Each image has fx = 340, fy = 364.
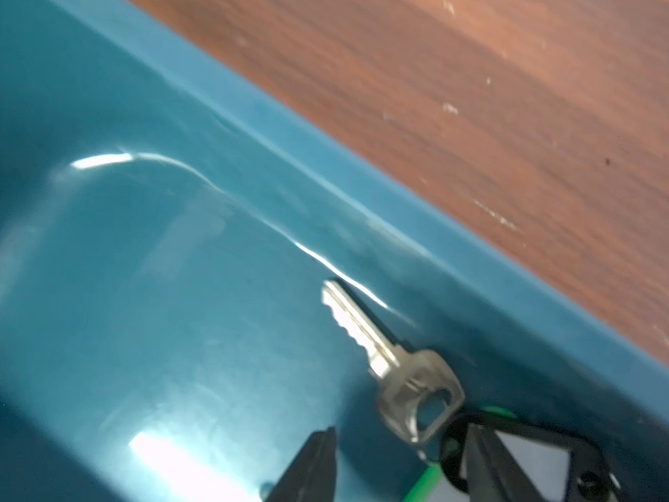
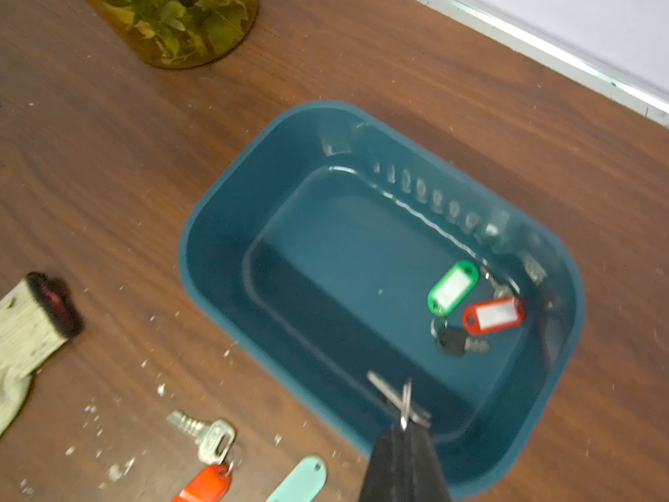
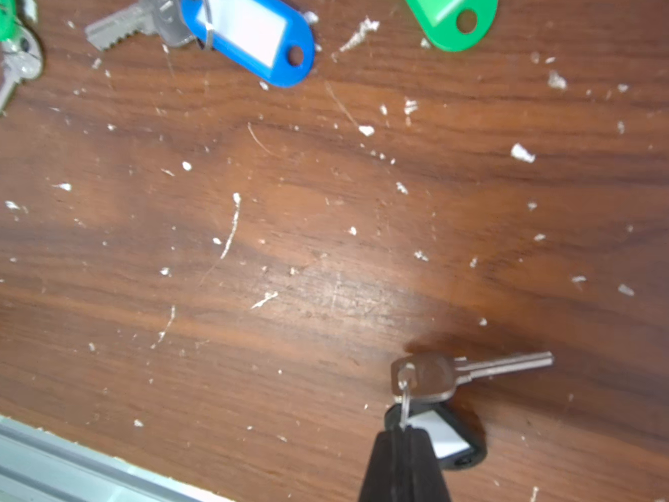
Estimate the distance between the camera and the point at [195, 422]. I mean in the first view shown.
11.7 centimeters
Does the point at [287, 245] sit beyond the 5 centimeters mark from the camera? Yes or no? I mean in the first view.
yes
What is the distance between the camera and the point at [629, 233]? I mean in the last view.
9.2 centimeters
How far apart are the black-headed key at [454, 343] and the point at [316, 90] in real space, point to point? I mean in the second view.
27.7 centimeters
